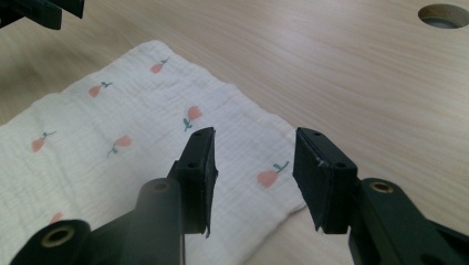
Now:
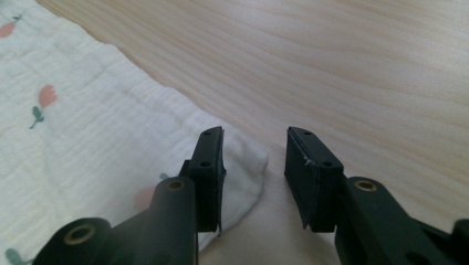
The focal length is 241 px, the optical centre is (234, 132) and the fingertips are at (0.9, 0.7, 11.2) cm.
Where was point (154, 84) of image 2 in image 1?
[263, 111]
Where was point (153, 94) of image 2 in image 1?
[263, 117]
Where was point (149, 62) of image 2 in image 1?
[258, 97]
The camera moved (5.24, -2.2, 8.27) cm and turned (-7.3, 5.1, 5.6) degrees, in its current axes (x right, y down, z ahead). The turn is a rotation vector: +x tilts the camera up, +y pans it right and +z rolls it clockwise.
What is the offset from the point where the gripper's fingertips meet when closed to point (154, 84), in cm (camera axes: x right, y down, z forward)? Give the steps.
In image 1: (263, 111)
Lens distortion: small
Without the rotation = (263, 111) rotated by (7.3, -5.1, -5.6) degrees = (238, 78)
Parallax in x = 238 - 154 = 84 px
Pixels from centre = 238 - 234 = 4 px
Depth = (focal length * move right - pixels from centre * move ahead) / parallax = (241 * 5.24 - 4 * 8.27) / 84 = (1262.84 - 33.08) / 84 = 1229.76 / 84 = 14.6 cm
Right of the camera = (x - centre x) * depth / focal length = (154 - 234) * 14.6 / 241 = -4.8 cm
Down from the camera = (y - centre y) * depth / focal length = (84 - 132) * 14.6 / 241 = -2.9 cm
Offset = (right, down, depth) - fingertips = (-4.8, -2.9, 14.6) - (0.9, 0.7, 11.2) = (-5.7, -3.6, 3.4) cm
Is that point where the fingertips would close? no
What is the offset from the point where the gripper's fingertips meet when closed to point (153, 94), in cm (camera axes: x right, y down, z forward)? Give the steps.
In image 1: (263, 117)
Lens distortion: small
Without the rotation = (263, 117) rotated by (7.3, -5.1, -5.6) degrees = (239, 84)
Parallax in x = 239 - 153 = 86 px
Pixels from centre = 239 - 234 = 5 px
Depth = (focal length * move right - pixels from centre * move ahead) / parallax = (241 * 5.24 - 5 * 8.27) / 86 = (1262.84 - 41.35) / 86 = 1221.49 / 86 = 14.2 cm
Right of the camera = (x - centre x) * depth / focal length = (153 - 234) * 14.2 / 241 = -4.8 cm
Down from the camera = (y - centre y) * depth / focal length = (94 - 132) * 14.2 / 241 = -2.2 cm
Offset = (right, down, depth) - fingertips = (-4.8, -2.2, 14.2) - (0.9, 0.7, 11.2) = (-5.7, -2.9, 3.0) cm
Is that point where the fingertips would close? no
